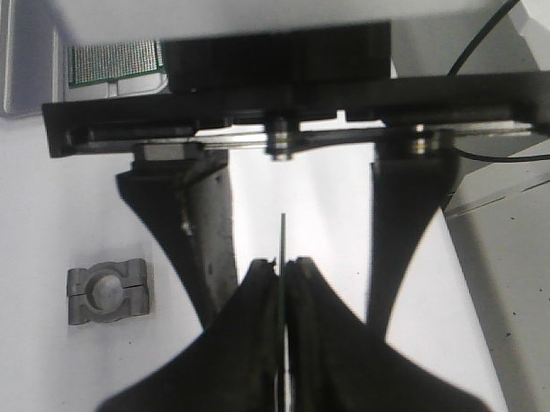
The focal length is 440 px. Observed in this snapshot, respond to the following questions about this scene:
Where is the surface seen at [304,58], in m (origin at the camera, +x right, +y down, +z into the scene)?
(0.007, -0.037, 0.109)

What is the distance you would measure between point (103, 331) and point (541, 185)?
63.8 cm

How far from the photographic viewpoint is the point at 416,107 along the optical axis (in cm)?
12.2

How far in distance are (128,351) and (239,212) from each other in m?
0.120

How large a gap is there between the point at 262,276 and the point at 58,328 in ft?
0.830

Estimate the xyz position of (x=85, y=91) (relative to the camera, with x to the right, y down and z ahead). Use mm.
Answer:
(-157, -95, 367)

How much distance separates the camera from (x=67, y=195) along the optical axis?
0.342 m

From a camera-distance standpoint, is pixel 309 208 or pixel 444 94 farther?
pixel 309 208

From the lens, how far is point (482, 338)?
296 millimetres

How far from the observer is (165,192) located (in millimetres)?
130

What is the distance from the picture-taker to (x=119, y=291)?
1.031 ft

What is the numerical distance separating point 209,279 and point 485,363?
228 millimetres

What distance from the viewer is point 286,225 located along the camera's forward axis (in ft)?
1.067

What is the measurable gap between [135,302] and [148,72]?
18.9cm

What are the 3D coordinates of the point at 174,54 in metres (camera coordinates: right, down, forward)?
(-0.028, -0.042, 0.122)

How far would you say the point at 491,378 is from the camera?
0.941 ft

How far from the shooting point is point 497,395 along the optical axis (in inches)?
11.20

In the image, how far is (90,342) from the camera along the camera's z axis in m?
0.308

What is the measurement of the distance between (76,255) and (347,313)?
28.3 centimetres

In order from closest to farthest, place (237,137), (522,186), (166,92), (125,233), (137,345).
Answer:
1. (237,137)
2. (137,345)
3. (125,233)
4. (166,92)
5. (522,186)

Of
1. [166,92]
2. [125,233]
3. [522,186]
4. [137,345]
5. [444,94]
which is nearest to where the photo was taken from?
[444,94]

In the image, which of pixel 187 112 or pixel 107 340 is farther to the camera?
pixel 107 340

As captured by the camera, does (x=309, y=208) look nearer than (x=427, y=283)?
No
